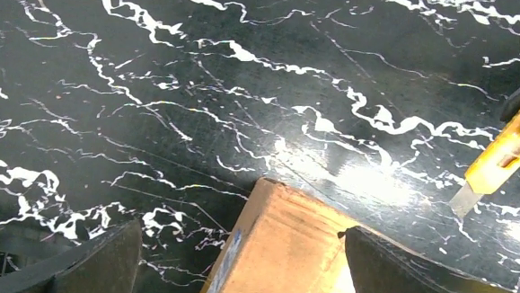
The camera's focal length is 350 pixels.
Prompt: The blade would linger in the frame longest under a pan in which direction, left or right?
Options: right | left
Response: right

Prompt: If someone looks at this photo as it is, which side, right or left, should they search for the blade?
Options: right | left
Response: right

